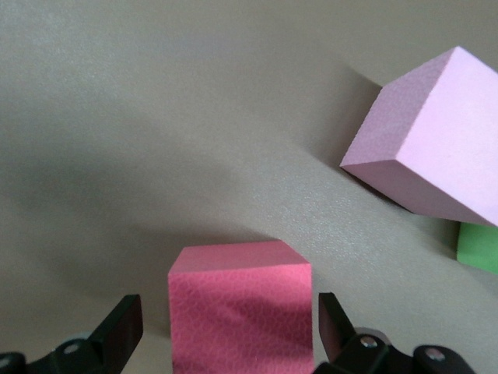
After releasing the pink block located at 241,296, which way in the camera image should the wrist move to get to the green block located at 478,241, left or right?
Right.
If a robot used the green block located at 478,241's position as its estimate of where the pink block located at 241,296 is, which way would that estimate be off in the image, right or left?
Right.
